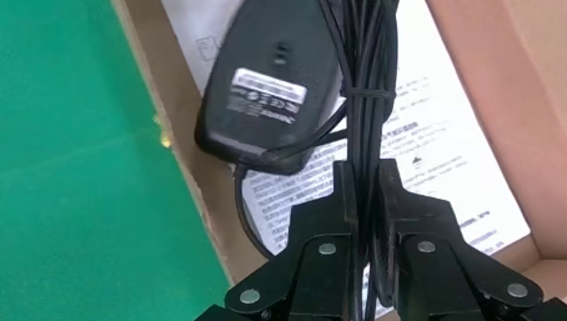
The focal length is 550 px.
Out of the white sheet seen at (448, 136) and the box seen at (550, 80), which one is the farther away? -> the white sheet
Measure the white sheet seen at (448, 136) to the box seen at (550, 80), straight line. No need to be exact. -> around 64 millimeters
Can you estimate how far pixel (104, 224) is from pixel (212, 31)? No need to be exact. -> around 110 millimeters
